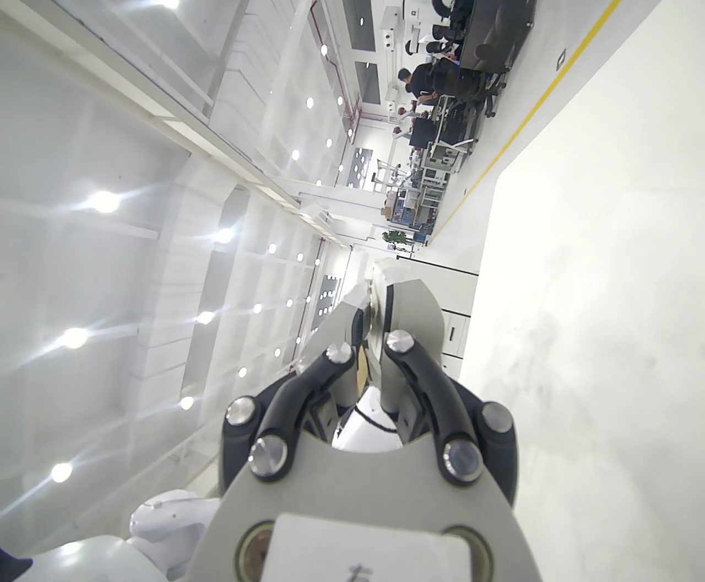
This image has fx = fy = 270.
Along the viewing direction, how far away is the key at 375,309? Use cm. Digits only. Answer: 11.7
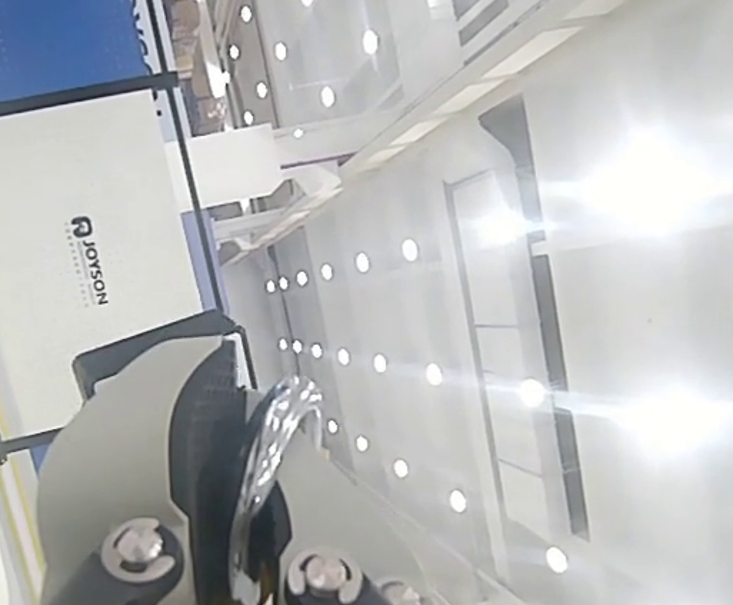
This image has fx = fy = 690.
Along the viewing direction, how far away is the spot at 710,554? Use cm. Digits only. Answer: 441.4
